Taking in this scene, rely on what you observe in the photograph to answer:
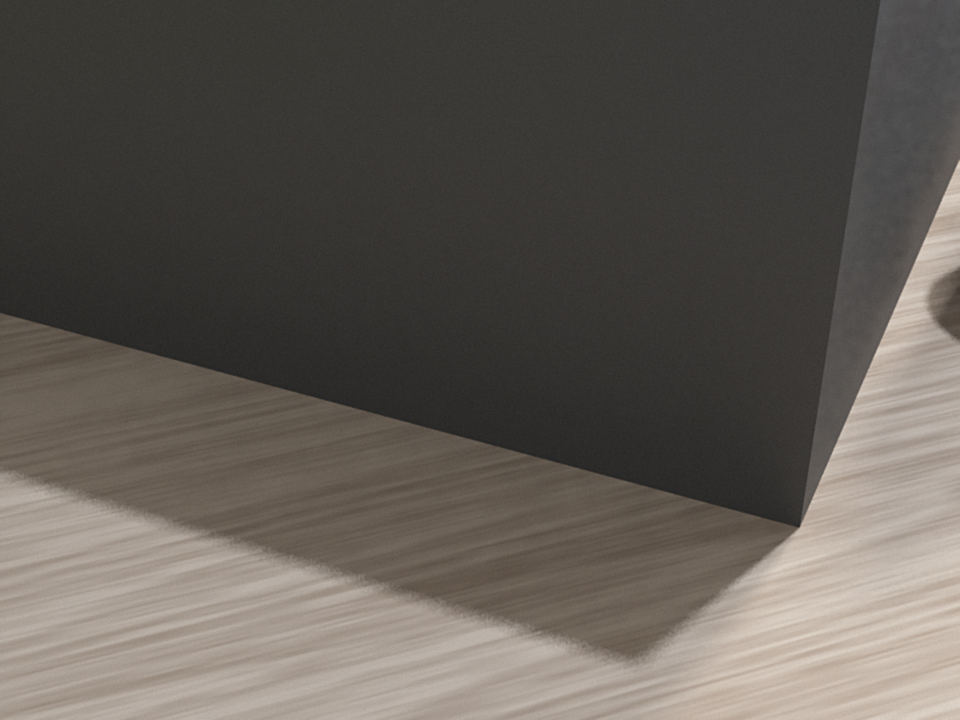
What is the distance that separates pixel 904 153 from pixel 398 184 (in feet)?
0.560

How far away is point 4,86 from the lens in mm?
619

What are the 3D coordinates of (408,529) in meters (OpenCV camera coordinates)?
(-0.023, 0.054, 0.579)

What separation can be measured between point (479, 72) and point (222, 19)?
8.7 centimetres

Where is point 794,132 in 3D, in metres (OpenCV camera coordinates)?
(0.088, -0.064, 0.512)

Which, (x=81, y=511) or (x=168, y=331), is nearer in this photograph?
(x=81, y=511)

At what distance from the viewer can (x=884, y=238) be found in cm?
61.1

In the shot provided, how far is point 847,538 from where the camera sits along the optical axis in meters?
0.580

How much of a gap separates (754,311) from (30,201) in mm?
262

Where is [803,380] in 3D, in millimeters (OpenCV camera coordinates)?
(98, 6, 554)

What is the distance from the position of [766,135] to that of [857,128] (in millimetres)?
26

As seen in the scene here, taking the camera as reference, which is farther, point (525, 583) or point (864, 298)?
point (864, 298)

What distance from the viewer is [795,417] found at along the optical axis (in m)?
0.562

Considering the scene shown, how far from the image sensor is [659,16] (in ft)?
1.671

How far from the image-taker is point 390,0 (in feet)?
1.775

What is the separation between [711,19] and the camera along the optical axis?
1.652 feet

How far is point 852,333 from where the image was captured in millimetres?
591

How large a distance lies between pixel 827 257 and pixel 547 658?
5.60 inches

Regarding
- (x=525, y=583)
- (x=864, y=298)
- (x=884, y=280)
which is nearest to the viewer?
(x=525, y=583)

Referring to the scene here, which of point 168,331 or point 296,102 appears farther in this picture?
point 168,331

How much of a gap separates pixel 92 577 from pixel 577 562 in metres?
0.149

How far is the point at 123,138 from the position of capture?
2.001 ft

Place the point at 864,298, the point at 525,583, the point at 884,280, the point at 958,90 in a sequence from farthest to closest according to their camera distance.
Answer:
the point at 958,90
the point at 884,280
the point at 864,298
the point at 525,583
